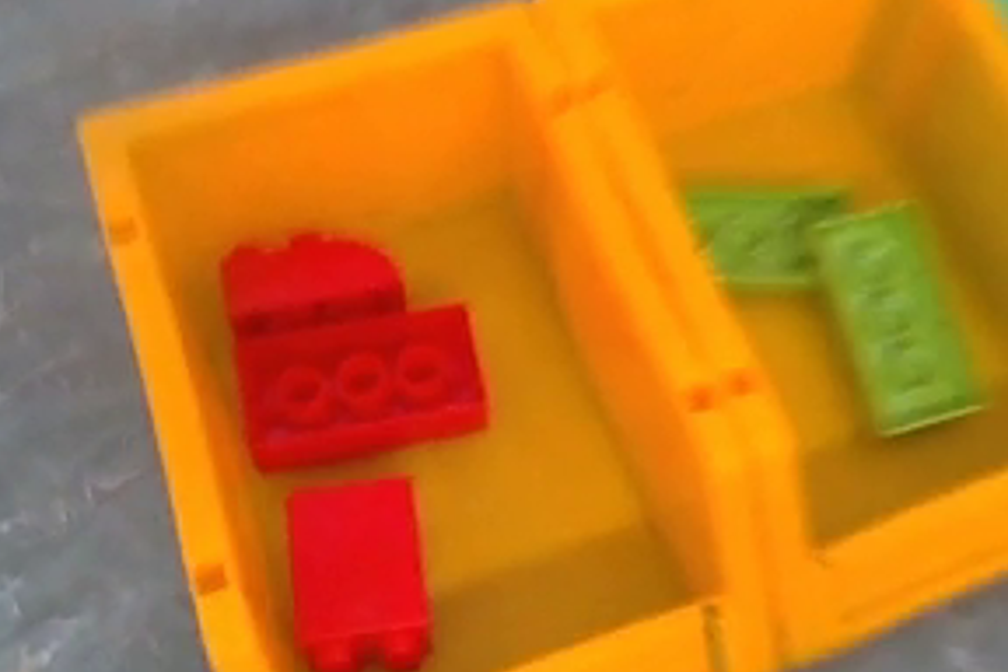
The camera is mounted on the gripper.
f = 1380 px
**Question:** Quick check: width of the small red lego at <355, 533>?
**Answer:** ~0.03m

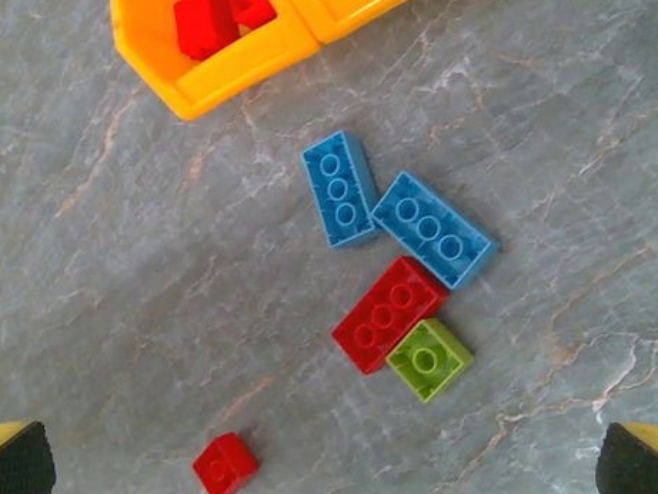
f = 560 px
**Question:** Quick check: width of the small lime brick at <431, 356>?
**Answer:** ~0.04m

